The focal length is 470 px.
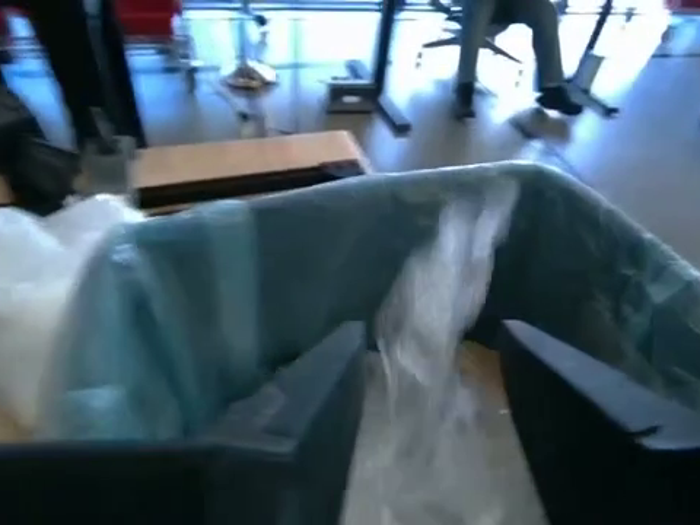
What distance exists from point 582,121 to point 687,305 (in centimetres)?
275.6

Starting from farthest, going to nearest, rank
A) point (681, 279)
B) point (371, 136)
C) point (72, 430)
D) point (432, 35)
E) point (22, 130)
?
point (432, 35) > point (371, 136) > point (22, 130) > point (681, 279) > point (72, 430)

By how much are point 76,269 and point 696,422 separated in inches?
17.63

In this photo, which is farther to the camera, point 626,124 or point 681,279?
point 626,124

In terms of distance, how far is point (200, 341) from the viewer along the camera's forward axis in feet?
0.657

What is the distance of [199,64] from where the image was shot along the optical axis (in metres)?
2.411

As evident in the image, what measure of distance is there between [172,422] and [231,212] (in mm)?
87

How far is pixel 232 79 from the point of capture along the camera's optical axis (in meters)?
2.371

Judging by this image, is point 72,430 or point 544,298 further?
point 544,298

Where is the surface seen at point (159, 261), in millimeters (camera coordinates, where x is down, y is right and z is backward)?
(0, -68, -178)

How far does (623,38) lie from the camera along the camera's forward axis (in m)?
3.246

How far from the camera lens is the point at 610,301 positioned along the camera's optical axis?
21.0 centimetres

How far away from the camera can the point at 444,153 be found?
2.145 meters

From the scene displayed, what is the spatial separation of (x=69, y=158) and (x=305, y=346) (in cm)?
41.2

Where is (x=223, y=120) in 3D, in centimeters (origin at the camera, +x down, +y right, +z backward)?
(-62.7, -54.8, -212.9)

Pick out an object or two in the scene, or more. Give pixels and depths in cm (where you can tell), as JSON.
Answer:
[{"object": "light-blue bag", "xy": [145, 336], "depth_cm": 17.6}, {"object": "clear crinkly wrapper", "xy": [428, 315]}]

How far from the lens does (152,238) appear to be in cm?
17.5

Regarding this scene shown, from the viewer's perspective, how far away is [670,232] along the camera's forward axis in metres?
1.912
